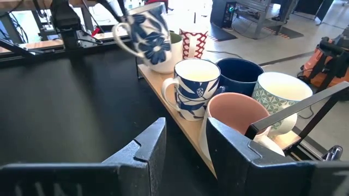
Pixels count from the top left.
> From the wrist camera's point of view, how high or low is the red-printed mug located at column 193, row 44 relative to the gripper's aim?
25 mm up.
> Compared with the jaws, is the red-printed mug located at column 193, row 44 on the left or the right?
Right.
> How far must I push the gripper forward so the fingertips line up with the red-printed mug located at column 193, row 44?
384 mm.
